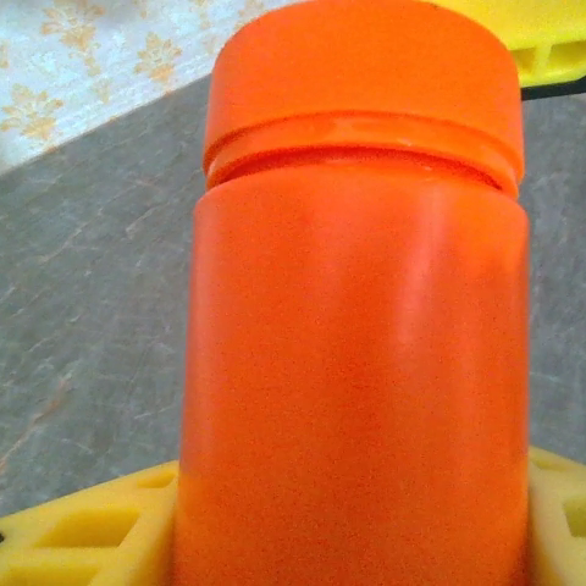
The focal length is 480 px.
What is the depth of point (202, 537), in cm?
6.3
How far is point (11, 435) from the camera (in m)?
0.291
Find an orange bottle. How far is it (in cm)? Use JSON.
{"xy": [355, 426], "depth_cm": 5.7}
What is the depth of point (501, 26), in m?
0.101
